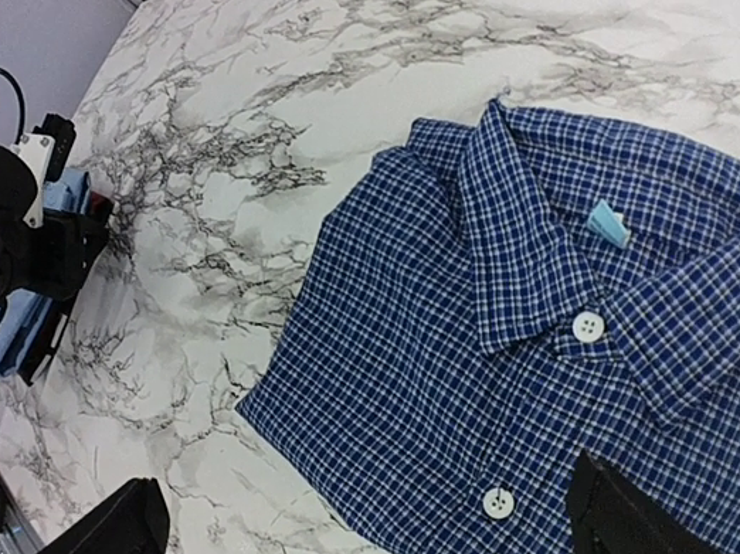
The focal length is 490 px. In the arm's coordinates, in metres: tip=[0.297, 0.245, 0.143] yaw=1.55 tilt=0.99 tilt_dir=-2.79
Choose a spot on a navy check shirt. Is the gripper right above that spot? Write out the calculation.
Navy check shirt: at (431, 383)
Spot straight below the gripper: (482, 487)
Error right in the picture ≈ -0.018 m
Error up in the picture ≈ 0.045 m
Picture right, in the arm's axes = (cos(yaw), sin(yaw)) = (cos(1.55), sin(1.55)) = (0.021, 1.000)
Picture up, in the arm's axes = (-sin(yaw), cos(yaw)) = (-1.000, 0.021)
Move = error right · picture right + error up · picture up = -0.018 · (0.021, 1.000) + 0.045 · (-1.000, 0.021) = (-0.045, -0.017) m
Goal = tip + move = (0.297, 0.245) + (-0.045, -0.017) = (0.252, 0.228) m
Distance to move = √((-0.045)² + (-0.017)²) = 0.048 m
Lined up (within 0.02 m)? 0.048 ≥ 0.02, so no
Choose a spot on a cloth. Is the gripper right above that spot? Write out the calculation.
Cloth: at (3, 354)
Spot straight below the gripper: (482, 487)
Error right in the picture ≈ -0.432 m
Error up in the picture ≈ 0.093 m
Picture right, in the arm's axes = (cos(yaw), sin(yaw)) = (cos(1.55), sin(1.55)) = (0.021, 1.000)
Picture up, in the arm's axes = (-sin(yaw), cos(yaw)) = (-1.000, 0.021)
Move = error right · picture right + error up · picture up = -0.432 · (0.021, 1.000) + 0.093 · (-1.000, 0.021) = (-0.102, -0.430) m
Goal = tip + move = (0.297, 0.245) + (-0.102, -0.430) = (0.195, -0.185) m
Distance to move = √((-0.102)² + (-0.430)²) = 0.442 m
Lined up (within 0.02 m)? 0.442 ≥ 0.02, so no
